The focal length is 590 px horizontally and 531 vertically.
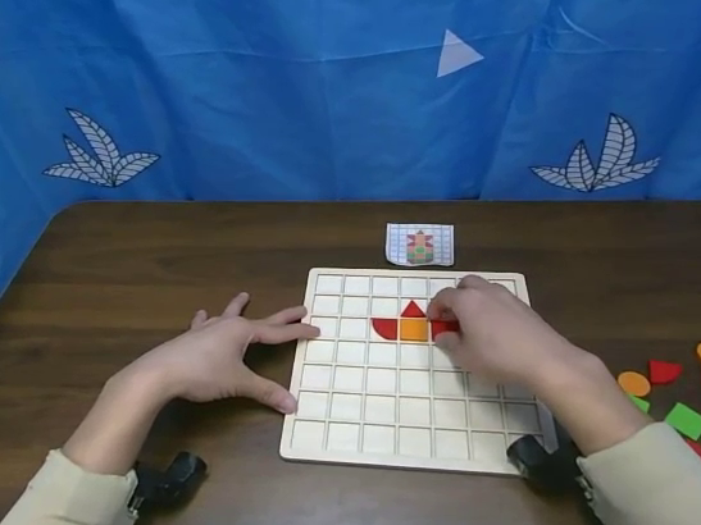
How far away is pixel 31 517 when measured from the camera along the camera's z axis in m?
0.39

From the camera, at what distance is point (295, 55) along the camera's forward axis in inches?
21.76

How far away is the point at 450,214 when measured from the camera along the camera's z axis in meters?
0.70

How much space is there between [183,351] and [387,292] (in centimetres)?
22.8

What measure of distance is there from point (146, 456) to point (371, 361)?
0.692ft

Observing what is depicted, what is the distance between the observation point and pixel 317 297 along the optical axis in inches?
24.14

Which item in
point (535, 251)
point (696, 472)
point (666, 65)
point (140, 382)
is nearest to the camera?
point (696, 472)

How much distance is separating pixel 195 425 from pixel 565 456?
0.30 m

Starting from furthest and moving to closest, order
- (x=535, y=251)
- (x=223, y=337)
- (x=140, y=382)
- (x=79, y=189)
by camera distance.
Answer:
(x=79, y=189), (x=535, y=251), (x=223, y=337), (x=140, y=382)

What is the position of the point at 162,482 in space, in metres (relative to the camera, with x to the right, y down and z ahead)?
(-0.142, 0.183, 0.455)

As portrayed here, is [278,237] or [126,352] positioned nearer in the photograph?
[126,352]

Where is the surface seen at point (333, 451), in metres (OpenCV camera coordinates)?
(-0.015, 0.172, 0.504)

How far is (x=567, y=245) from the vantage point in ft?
2.18

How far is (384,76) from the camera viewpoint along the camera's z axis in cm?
57.5

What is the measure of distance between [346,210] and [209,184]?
0.571ft

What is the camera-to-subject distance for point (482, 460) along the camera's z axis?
1.612ft

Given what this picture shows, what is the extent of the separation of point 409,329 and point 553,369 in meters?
0.17

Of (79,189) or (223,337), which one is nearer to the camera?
(223,337)

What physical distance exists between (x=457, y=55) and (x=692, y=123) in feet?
0.87

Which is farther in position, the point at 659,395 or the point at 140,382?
the point at 659,395

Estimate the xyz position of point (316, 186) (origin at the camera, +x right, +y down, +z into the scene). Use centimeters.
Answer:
(-4.1, -10.3, 70.5)

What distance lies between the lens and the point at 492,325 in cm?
46.7

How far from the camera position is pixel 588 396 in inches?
16.65
